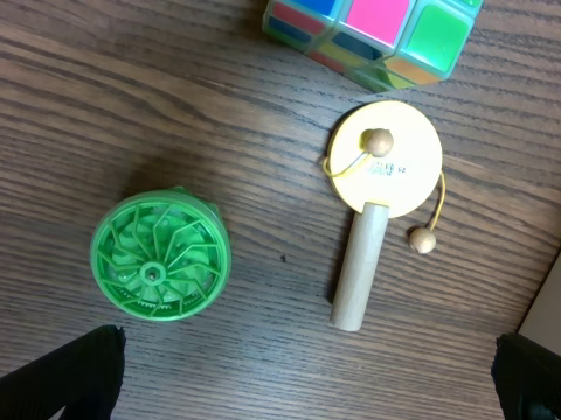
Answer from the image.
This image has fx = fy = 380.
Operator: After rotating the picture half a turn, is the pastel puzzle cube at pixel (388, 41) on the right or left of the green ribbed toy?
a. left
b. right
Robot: a
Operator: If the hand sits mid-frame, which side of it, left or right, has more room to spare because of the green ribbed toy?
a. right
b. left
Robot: a
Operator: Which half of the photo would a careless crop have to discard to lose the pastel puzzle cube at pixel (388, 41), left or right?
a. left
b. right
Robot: b
